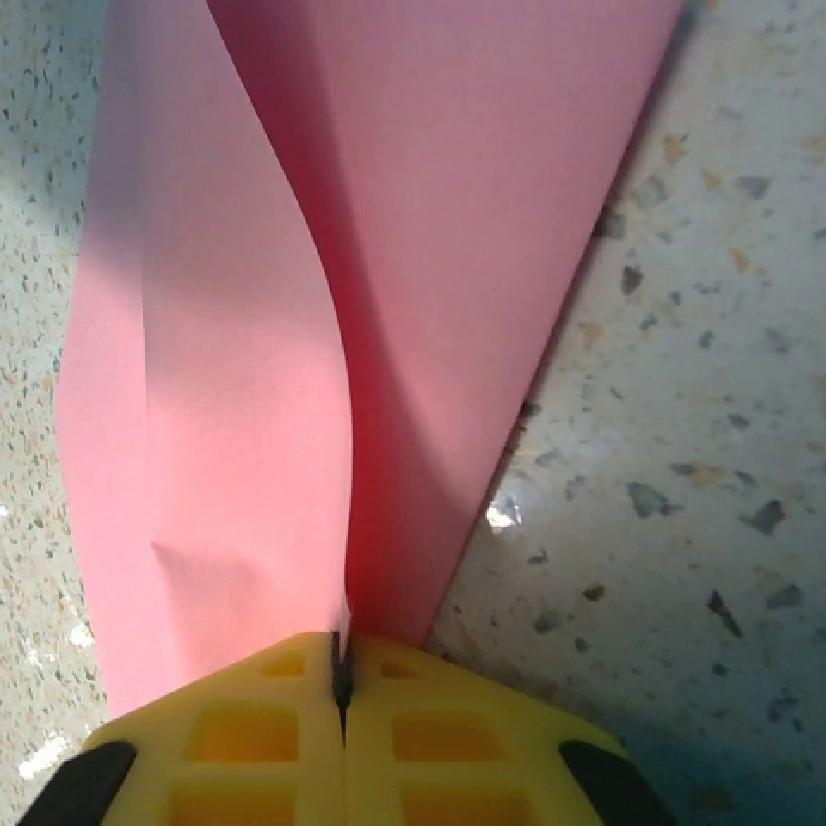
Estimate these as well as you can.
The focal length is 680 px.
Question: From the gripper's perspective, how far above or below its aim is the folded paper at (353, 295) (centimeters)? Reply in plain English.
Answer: The up/down offset of the folded paper at (353, 295) from the tool axis, in the gripper's own frame, is 5.0 centimeters up.

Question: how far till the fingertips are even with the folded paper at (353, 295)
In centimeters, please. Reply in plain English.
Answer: The along-axis distance from the fingertips to the folded paper at (353, 295) works out to 1.2 centimeters.

